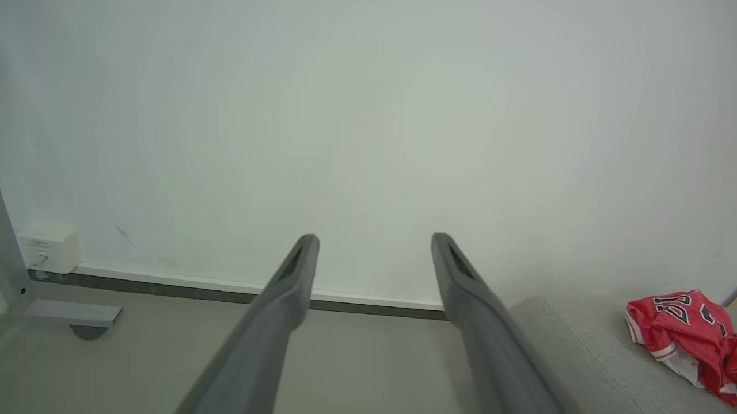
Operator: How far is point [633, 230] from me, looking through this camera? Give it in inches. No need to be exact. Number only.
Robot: 33
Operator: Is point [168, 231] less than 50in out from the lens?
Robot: yes
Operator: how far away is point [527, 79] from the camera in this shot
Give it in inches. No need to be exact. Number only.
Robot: 23
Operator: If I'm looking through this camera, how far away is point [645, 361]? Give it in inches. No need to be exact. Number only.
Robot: 17
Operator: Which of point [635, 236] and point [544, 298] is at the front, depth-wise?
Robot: point [544, 298]
